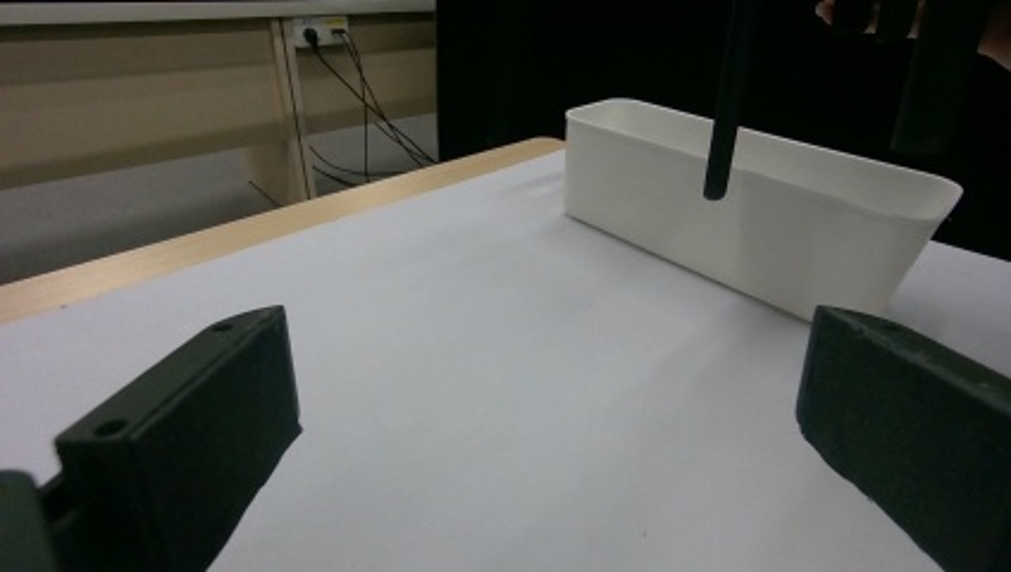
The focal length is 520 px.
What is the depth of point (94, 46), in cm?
123.7
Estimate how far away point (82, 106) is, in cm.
126.4
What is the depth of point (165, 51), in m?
1.34
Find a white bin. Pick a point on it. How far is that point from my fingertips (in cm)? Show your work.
Where the fingertips would meet: at (549, 321), depth ≈ 11.4 cm
White bin: at (764, 222), depth ≈ 35.5 cm
Forward = object depth − fingertip depth = 35.5 − 11.4 = 24.1 cm
Right of the fingertips ≈ 16.9 cm
Down from the fingertips ≈ -5.2 cm
Straight-line distance = √(forward² + right² + down²) = √(24.1² + 16.9² + (-5.2)²) = 29.9 cm
